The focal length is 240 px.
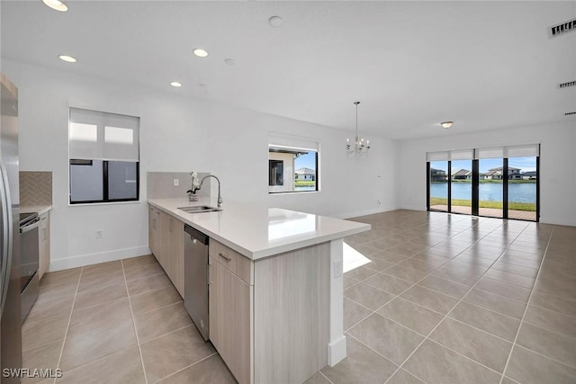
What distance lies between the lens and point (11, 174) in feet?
4.13

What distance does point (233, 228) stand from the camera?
163 cm

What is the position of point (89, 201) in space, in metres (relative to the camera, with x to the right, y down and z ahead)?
(-2.92, 0.15, 3.49)

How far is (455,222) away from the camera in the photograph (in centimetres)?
660

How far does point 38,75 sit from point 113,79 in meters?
0.80

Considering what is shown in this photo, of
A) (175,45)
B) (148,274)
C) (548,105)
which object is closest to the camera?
(175,45)

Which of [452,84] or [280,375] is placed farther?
[452,84]

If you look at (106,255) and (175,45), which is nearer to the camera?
(175,45)

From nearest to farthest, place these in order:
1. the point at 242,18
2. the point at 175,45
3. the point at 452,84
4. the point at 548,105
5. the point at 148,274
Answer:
the point at 242,18
the point at 175,45
the point at 148,274
the point at 452,84
the point at 548,105

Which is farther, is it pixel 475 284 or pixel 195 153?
pixel 195 153

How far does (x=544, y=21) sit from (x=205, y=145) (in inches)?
179

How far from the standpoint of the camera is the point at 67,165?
3.25 meters

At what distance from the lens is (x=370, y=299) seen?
98.0 inches

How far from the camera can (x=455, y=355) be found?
170 cm

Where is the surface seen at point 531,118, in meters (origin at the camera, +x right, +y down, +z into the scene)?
(5.87, -1.78, 5.73)

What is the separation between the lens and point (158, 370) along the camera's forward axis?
5.16 feet

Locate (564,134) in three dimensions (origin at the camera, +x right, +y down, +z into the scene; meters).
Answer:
(7.09, -1.48, 6.09)

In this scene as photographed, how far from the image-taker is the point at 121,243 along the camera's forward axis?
3.64 m

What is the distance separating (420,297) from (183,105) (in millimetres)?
4443

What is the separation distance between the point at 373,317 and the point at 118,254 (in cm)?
366

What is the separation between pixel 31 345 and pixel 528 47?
5446mm

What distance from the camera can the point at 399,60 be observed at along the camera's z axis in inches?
117

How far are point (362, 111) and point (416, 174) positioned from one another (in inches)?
194
